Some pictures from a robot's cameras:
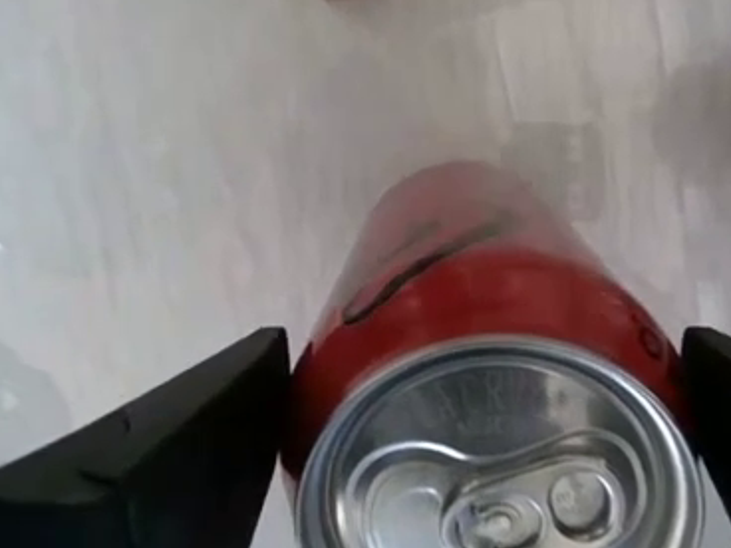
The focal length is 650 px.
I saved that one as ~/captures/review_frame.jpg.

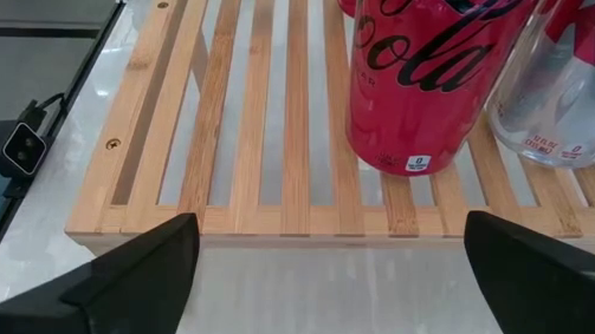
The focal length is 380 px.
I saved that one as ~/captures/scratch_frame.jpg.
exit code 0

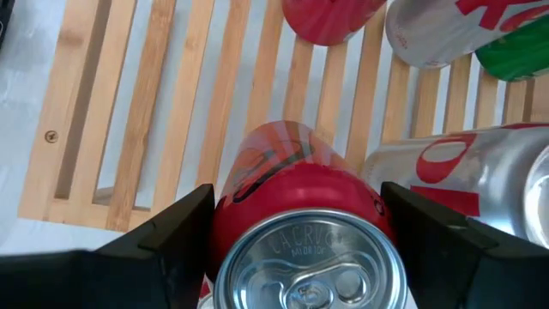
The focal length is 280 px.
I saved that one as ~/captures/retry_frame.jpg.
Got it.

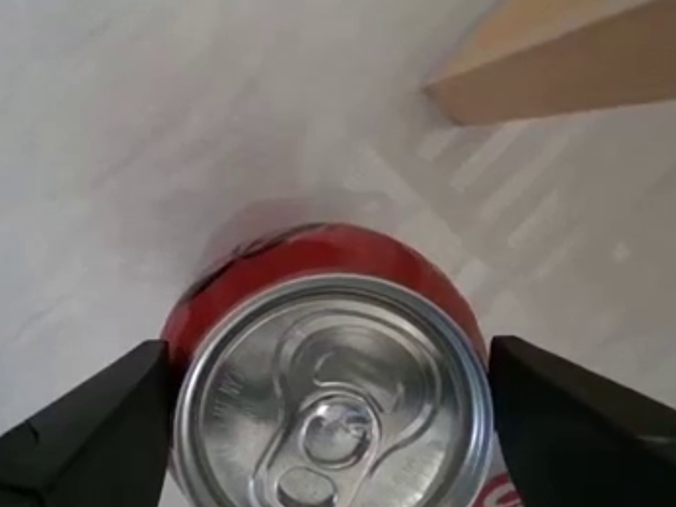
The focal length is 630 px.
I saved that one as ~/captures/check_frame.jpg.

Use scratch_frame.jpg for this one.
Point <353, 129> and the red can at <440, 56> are 6.9 centimetres apart.
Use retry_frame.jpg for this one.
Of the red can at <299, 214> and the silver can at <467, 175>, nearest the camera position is the red can.
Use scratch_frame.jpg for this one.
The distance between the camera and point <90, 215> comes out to 19.6 centimetres.
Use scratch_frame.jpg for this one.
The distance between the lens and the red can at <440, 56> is 13.7 centimetres.
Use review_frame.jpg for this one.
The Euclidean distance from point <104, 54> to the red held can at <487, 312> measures 16.0 centimetres.
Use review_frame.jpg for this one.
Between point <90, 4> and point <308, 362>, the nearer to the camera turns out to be point <308, 362>.
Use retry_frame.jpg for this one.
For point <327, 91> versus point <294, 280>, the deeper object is point <327, 91>.
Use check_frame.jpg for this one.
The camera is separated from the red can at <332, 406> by 10.4 centimetres.
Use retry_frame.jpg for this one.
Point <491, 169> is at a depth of 10.5 centimetres.
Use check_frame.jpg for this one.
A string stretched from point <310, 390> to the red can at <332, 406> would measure 0.4 centimetres.
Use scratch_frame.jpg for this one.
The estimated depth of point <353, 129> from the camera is 20.0 centimetres.
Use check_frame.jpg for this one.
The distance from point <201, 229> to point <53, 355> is 6.9 centimetres.
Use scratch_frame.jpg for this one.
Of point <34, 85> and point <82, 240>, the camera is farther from point <34, 85>.
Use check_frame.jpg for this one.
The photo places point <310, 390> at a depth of 10.3 centimetres.
